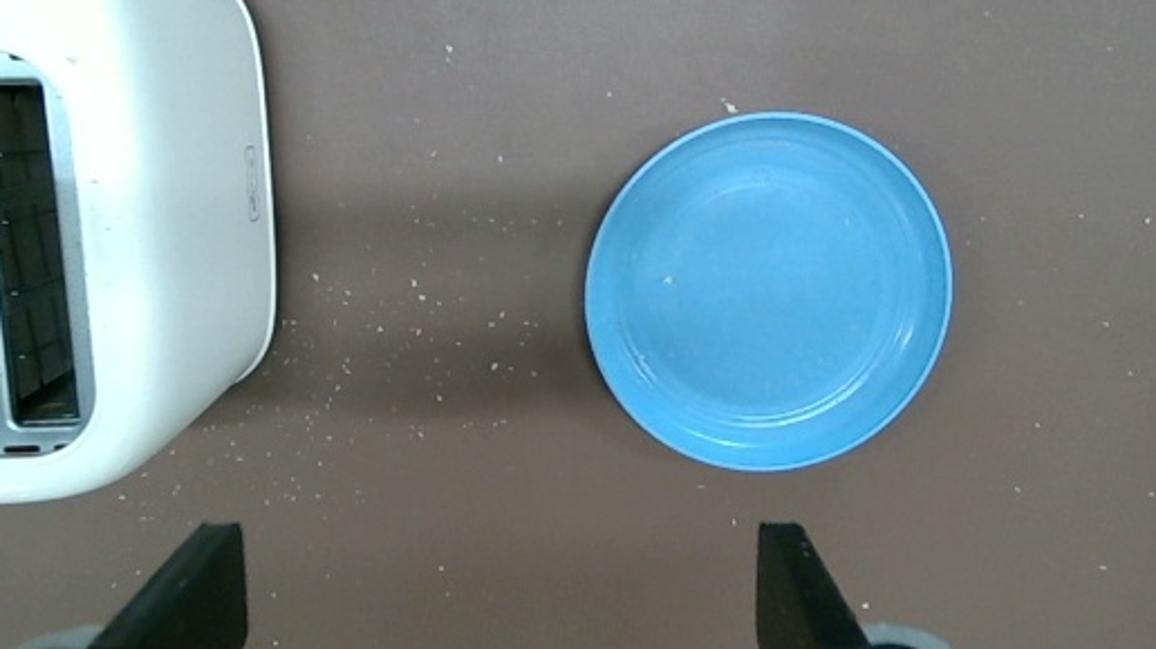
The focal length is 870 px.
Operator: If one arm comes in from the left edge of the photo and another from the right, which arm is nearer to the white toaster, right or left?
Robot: left
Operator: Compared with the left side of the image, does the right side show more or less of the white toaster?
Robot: less
